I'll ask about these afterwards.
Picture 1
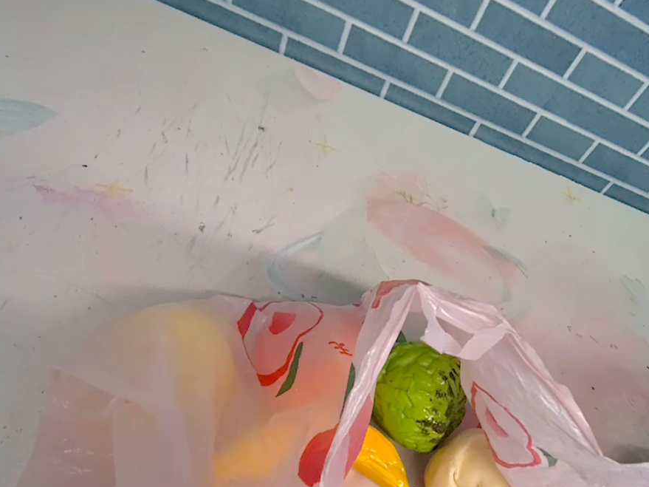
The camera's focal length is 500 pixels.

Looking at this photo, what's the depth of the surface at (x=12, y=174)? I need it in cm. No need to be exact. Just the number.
40

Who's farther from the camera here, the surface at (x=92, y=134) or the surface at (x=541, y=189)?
surface at (x=541, y=189)

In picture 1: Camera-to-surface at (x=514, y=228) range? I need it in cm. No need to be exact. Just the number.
54

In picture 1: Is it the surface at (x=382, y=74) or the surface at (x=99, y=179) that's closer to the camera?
surface at (x=99, y=179)

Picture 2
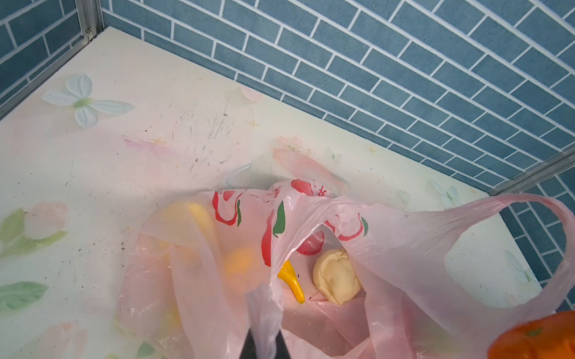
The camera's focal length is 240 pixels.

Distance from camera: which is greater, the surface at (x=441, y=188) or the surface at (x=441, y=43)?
surface at (x=441, y=188)

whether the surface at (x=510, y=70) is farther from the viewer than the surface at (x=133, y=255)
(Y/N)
Y

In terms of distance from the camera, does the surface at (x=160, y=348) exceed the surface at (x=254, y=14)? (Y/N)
N

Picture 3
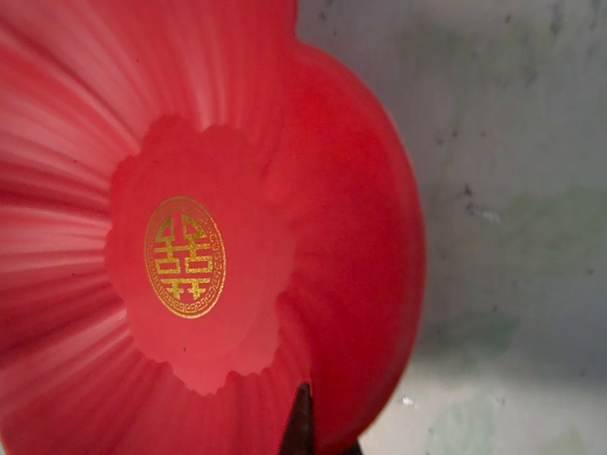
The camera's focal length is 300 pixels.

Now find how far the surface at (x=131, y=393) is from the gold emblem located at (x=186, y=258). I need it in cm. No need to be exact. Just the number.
8

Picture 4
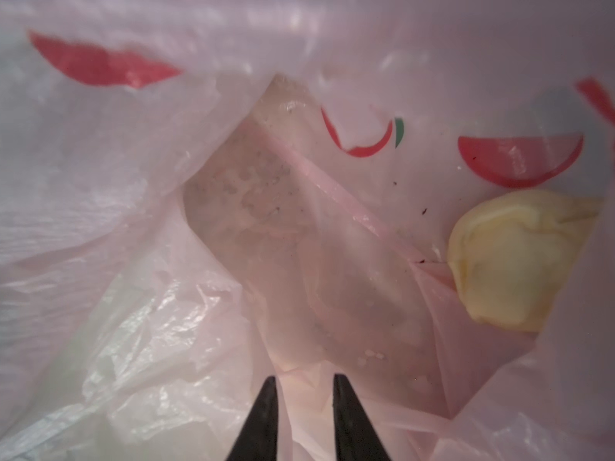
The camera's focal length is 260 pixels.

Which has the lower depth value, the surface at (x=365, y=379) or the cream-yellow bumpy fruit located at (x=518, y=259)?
cream-yellow bumpy fruit located at (x=518, y=259)

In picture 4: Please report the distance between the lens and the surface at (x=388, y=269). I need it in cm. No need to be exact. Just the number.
18

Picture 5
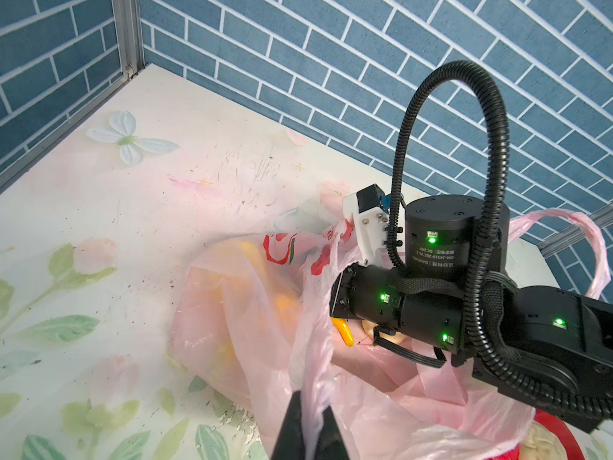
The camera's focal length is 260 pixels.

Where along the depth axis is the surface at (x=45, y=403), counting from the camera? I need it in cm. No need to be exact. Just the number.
21

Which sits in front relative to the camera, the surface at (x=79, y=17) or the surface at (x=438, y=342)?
surface at (x=438, y=342)

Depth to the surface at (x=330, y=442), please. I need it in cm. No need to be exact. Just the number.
6

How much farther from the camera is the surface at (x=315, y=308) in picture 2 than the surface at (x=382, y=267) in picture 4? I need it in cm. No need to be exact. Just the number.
13

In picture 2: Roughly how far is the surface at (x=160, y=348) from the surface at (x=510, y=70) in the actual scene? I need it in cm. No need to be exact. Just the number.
81

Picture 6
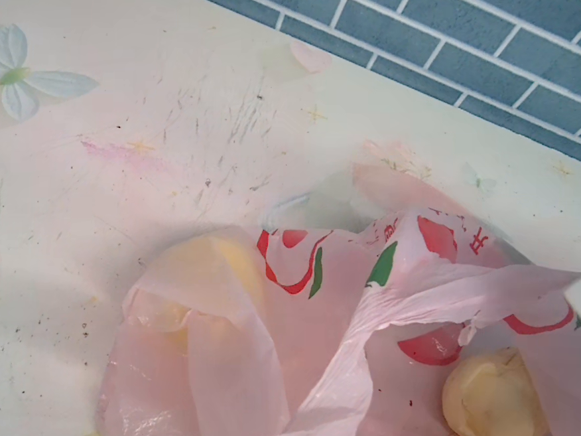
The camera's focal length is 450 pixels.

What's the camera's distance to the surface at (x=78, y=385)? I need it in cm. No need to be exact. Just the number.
26

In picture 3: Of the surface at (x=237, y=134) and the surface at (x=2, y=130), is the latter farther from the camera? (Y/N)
Y

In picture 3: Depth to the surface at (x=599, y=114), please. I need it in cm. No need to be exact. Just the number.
9

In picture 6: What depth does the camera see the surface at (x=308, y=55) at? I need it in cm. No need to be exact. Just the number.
58

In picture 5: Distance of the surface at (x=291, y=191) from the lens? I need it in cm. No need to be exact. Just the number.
49

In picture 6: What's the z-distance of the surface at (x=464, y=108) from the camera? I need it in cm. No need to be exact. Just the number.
67

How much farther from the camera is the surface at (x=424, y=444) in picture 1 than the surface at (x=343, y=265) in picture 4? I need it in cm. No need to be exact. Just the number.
11

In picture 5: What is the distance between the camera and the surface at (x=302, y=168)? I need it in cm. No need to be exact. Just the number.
54

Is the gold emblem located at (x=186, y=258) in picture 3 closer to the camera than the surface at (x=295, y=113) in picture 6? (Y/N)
Y

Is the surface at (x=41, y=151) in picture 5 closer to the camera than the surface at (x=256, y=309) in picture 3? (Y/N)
N

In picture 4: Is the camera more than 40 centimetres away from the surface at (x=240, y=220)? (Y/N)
N

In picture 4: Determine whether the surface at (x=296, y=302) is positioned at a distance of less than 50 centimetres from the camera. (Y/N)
Y

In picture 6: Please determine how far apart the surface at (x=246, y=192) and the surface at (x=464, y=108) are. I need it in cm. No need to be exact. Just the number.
38

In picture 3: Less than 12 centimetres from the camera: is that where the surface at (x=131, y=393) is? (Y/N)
N

